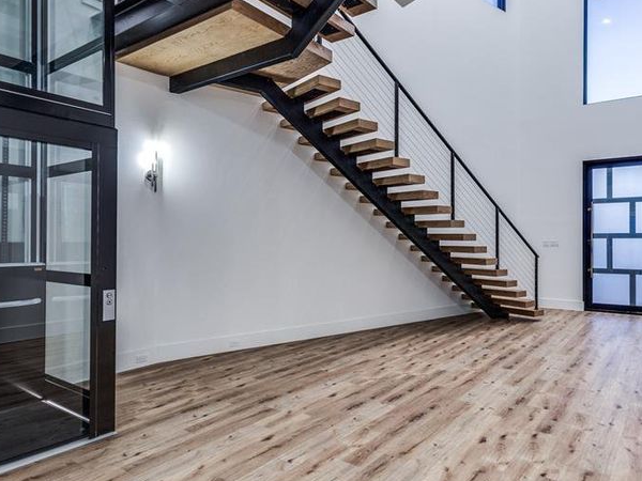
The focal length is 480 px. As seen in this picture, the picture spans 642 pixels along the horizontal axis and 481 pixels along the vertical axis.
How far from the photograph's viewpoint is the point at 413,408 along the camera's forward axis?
327 centimetres

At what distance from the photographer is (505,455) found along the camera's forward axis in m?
2.53

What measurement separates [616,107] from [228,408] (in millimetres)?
7391

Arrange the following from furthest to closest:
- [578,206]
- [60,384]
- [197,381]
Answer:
[578,206], [197,381], [60,384]

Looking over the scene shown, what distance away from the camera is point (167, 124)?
4579mm

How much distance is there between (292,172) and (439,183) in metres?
2.72

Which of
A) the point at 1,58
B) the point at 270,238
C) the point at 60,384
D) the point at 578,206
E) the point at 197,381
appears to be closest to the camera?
the point at 1,58

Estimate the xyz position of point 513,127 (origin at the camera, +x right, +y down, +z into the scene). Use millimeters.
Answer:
(3431, -2011, 8172)

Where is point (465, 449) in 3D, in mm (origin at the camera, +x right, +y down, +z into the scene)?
(818, 1172, 2629)

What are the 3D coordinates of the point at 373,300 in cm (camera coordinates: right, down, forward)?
(72, 81, 634)

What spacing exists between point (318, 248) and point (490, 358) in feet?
7.62

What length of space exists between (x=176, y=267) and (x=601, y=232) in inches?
257

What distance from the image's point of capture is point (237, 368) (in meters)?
4.36

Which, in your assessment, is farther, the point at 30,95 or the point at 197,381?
the point at 197,381

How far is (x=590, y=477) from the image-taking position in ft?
7.46

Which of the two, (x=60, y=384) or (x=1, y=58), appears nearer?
(x=1, y=58)

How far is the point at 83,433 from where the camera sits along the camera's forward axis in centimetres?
291

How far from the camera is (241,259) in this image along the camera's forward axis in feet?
16.7

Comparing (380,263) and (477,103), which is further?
(477,103)

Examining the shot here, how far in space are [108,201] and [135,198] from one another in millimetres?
1507

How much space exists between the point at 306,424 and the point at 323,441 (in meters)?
0.28

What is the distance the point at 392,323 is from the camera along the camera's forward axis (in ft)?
21.4

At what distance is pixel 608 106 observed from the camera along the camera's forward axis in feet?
23.9
